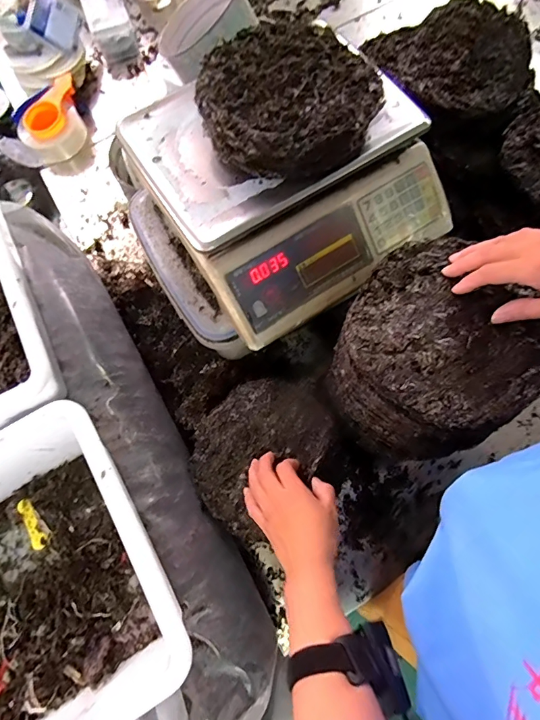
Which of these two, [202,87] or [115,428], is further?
[115,428]

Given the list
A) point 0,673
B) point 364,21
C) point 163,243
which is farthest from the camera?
point 364,21

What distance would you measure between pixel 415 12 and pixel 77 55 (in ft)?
2.431

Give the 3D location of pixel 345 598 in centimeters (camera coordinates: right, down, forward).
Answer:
(10.8, 33.9, 59.0)

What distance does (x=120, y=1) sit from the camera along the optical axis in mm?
881

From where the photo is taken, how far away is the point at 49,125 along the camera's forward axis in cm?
83.7

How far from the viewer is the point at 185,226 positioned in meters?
0.470

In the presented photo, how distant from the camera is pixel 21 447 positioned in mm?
433

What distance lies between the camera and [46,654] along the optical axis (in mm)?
431

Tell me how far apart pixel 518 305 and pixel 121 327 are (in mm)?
533

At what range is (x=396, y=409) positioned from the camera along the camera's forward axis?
39.7 cm

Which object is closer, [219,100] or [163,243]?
[219,100]

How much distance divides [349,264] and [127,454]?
0.371 meters

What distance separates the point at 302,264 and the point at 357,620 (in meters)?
0.490

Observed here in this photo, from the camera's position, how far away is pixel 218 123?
0.433 meters

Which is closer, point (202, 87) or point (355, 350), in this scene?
point (355, 350)

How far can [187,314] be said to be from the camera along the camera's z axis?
1.884ft

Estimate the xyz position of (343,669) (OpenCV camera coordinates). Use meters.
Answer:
(0.060, 0.250, 0.335)

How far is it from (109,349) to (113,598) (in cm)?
31.5

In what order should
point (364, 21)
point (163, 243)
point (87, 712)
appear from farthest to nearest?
1. point (364, 21)
2. point (163, 243)
3. point (87, 712)

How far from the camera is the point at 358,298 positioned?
43.1cm

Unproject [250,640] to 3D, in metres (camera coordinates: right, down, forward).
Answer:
(-0.022, 0.323, 0.478)

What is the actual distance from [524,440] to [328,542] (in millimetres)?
409
